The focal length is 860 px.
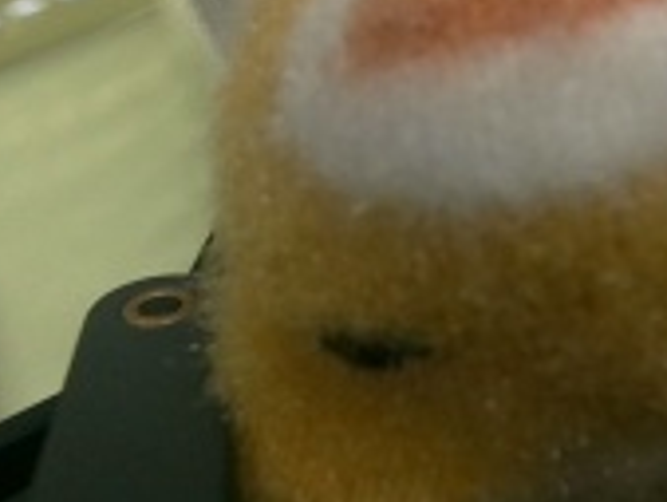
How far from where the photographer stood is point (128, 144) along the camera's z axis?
0.269m

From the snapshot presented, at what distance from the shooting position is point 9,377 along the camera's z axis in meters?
0.256

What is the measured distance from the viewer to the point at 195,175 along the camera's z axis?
0.263m

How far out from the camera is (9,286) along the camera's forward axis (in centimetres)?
26.4

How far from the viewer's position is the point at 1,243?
268 millimetres

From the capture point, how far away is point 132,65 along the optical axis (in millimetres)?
276

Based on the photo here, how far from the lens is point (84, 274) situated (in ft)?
0.856

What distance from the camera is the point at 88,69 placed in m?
0.277
